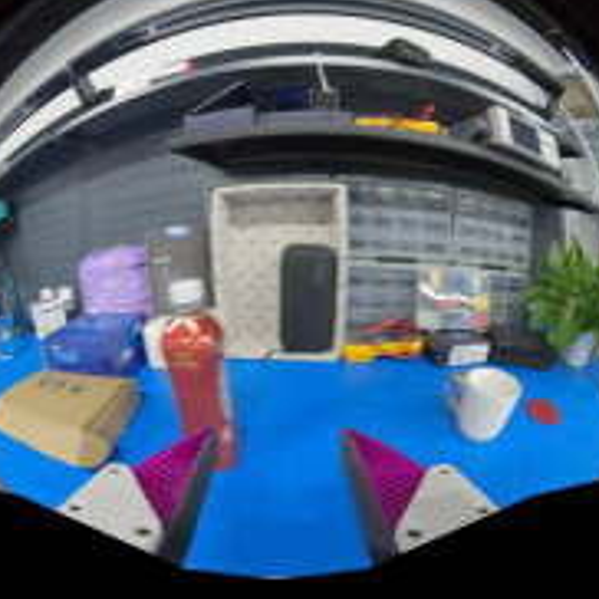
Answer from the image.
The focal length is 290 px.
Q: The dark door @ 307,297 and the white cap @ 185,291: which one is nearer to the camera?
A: the white cap
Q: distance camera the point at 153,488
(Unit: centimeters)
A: 7.8 centimeters
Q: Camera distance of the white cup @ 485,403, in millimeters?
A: 288 millimeters
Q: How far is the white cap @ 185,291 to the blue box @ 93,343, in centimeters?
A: 32.6 centimeters
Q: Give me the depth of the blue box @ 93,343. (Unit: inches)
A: 16.5 inches
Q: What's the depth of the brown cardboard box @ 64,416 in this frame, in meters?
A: 0.249 meters
